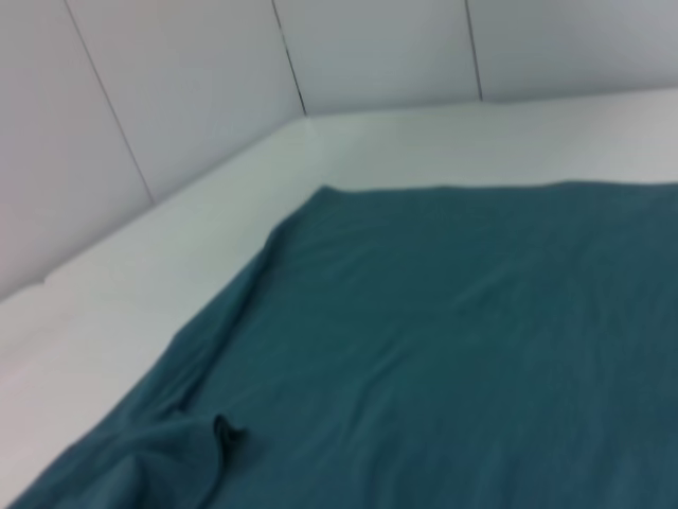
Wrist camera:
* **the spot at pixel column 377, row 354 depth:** 503 mm
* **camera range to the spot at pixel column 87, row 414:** 546 mm
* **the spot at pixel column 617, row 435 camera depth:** 369 mm
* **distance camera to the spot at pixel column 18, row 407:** 587 mm
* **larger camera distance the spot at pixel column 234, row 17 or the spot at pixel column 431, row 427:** The spot at pixel column 234, row 17
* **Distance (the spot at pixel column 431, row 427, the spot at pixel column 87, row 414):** 303 mm
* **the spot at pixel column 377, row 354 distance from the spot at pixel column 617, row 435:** 187 mm
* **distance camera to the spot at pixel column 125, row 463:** 457 mm
